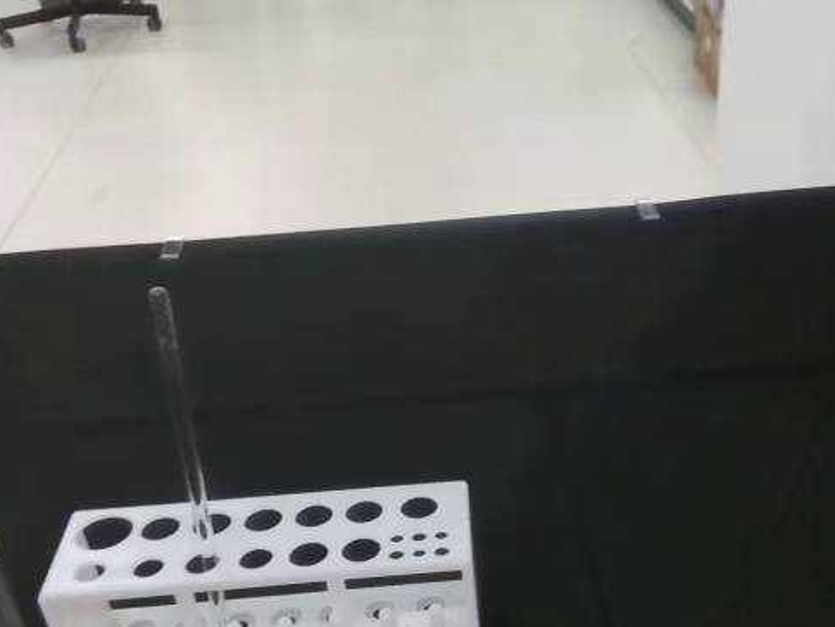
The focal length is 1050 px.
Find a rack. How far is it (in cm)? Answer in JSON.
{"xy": [269, 614], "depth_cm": 63.6}
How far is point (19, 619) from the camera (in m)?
0.606
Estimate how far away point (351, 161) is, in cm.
322.5
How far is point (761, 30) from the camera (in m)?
1.644
